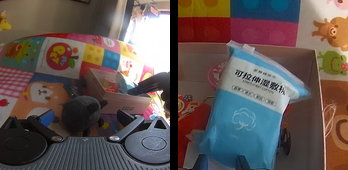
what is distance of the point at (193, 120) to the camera Approx. 7.7 in.
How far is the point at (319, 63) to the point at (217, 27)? Approx. 6.5 in.
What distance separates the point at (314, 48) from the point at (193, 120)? Approx. 8.5 in.
